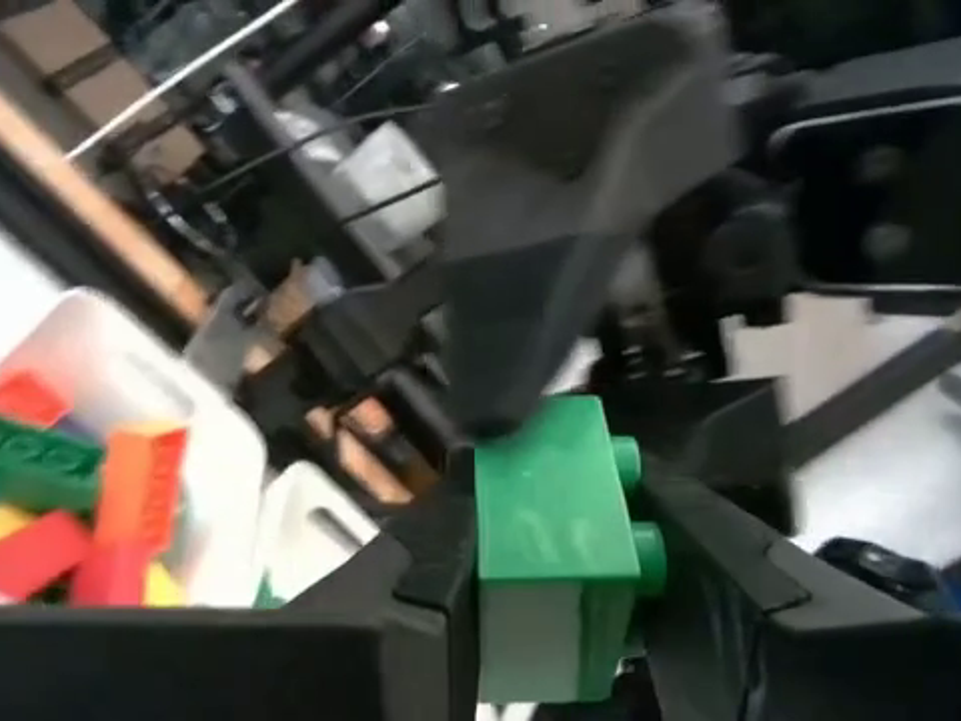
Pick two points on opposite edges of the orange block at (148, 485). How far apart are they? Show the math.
True size ≈ 3.3 cm
Opposite edges: (103, 479), (178, 490)
Size in pixels = sqrt((178 - 103)^2 + (490 - 479)^2) = 76 px
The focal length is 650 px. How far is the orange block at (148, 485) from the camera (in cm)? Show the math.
Depth = focal length * true size / size in pixels = 650 * 3.3 / 76 = 28.2 cm
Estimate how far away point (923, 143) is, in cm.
13.0
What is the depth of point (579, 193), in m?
0.108
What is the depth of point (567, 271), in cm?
9.7
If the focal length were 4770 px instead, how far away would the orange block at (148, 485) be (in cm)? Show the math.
Depth = focal length * true size / size in pixels = 4770 * 3.3 / 76 = 207.1 cm
